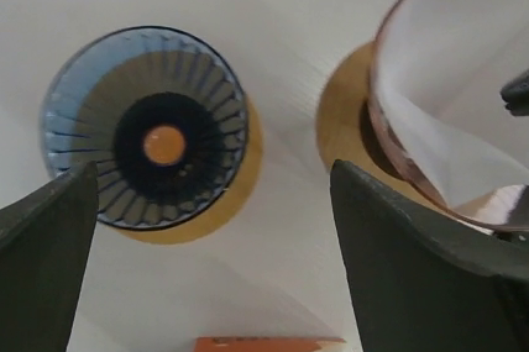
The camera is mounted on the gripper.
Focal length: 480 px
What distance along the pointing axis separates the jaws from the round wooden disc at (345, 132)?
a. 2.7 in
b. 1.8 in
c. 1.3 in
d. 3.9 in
d. 3.9 in
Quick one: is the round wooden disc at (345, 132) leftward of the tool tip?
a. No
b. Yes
a. No
